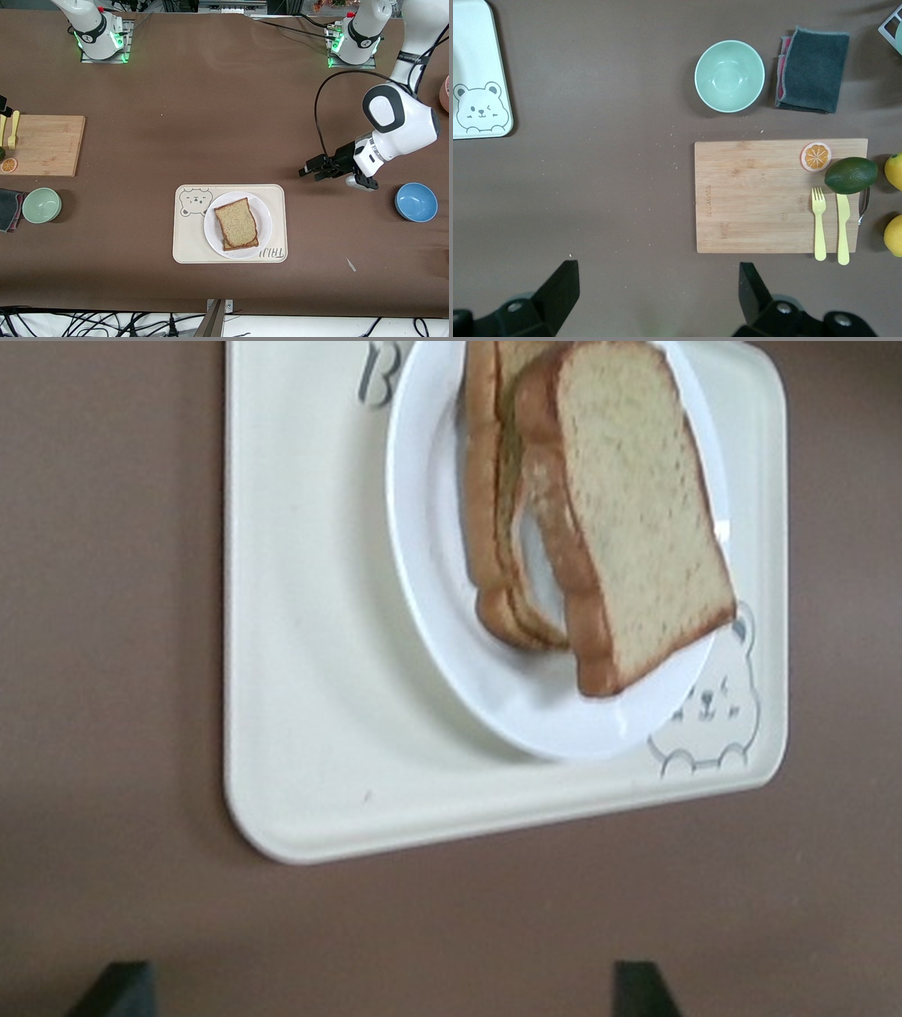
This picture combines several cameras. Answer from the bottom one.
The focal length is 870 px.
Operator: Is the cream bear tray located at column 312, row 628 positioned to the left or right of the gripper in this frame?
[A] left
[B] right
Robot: [A] left
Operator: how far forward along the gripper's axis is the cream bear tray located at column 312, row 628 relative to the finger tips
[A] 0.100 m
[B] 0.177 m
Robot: [B] 0.177 m
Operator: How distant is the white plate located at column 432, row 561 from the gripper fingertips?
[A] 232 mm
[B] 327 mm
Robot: [A] 232 mm
